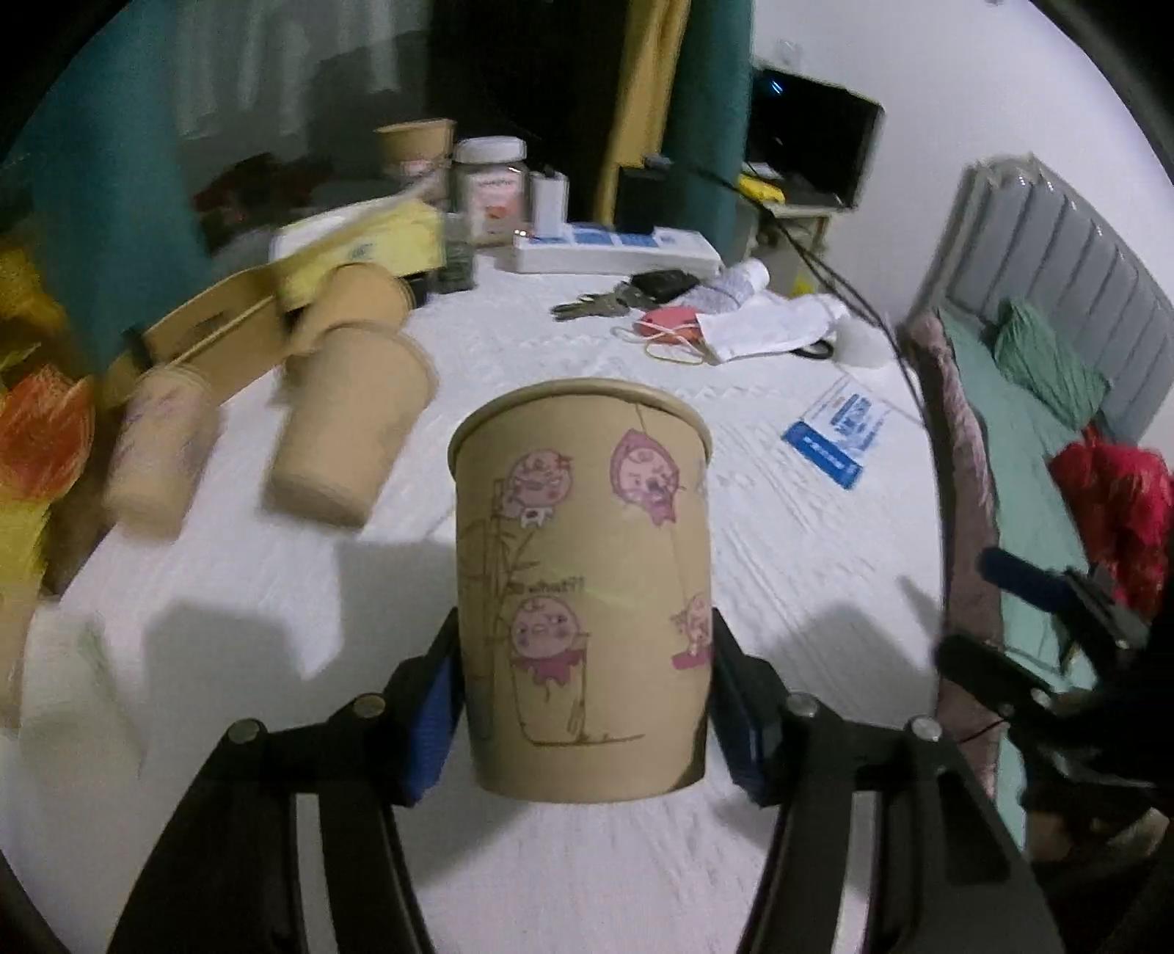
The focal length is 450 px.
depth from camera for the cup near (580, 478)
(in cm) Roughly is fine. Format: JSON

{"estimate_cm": 9}

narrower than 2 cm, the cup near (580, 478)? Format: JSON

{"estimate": false}

